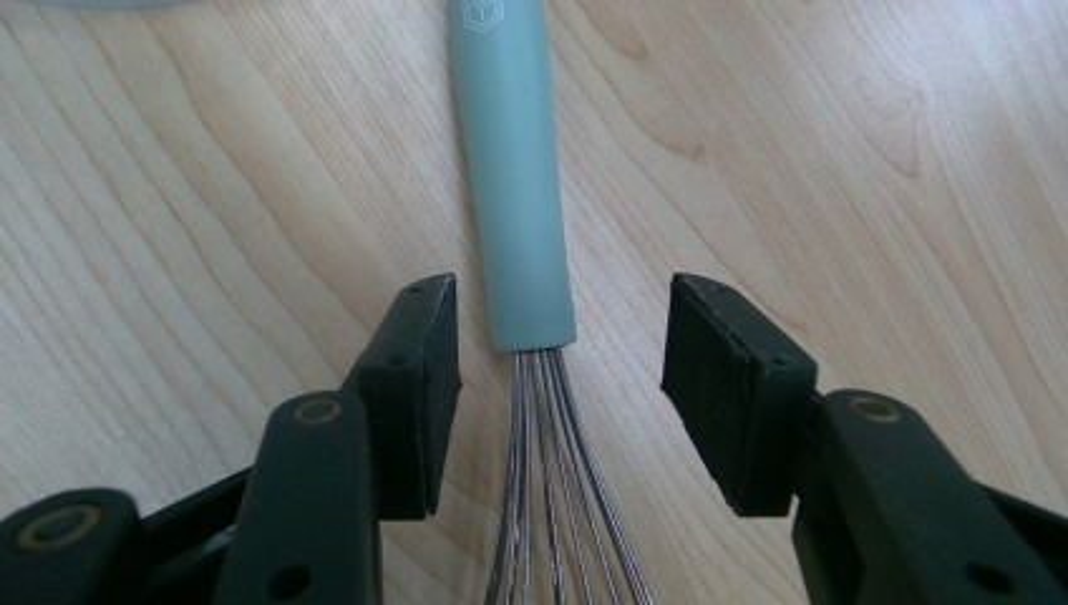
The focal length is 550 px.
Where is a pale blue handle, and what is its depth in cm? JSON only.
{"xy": [502, 76], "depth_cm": 13.0}
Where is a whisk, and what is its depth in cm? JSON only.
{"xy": [565, 553], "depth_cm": 16.4}
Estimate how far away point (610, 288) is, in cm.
16.2
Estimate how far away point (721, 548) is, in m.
0.17
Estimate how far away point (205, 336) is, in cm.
14.3
